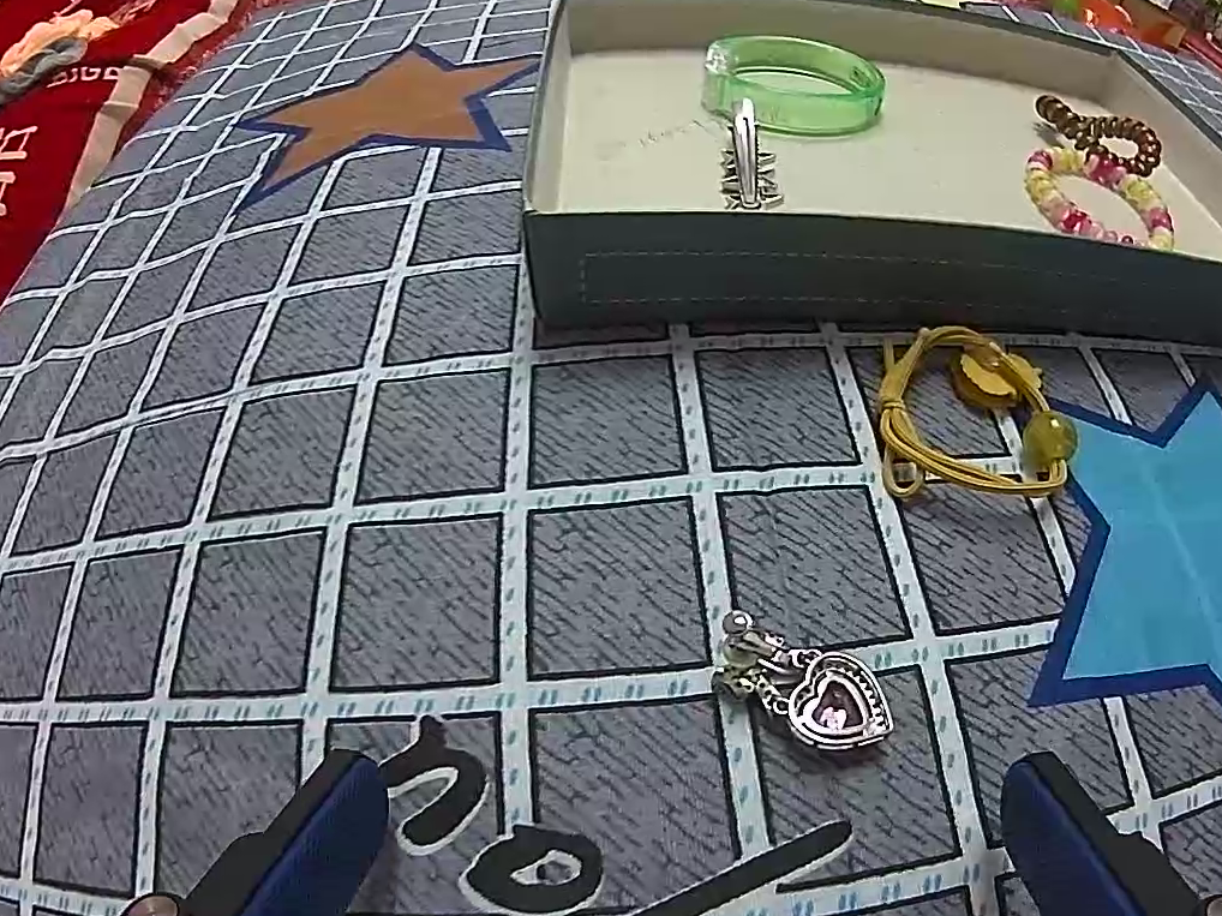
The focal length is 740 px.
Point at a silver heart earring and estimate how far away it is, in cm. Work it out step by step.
Position in the image: (828, 700)
Edge pixels: (719, 655), (892, 726)
Size in the image = sqrt((892 - 719)**2 + (726 - 655)**2) = 187 px
True size ~ 3.3 cm
Distance from the camera = focal length * true size / size in the image = 740 * 3.3 / 187 = 13.1 cm
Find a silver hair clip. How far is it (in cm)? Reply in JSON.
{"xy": [748, 185], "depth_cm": 20.2}
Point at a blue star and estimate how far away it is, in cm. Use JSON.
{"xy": [1196, 581], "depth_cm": 14.8}
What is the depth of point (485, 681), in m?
0.13
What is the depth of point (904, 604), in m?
0.14
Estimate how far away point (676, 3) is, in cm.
26.7
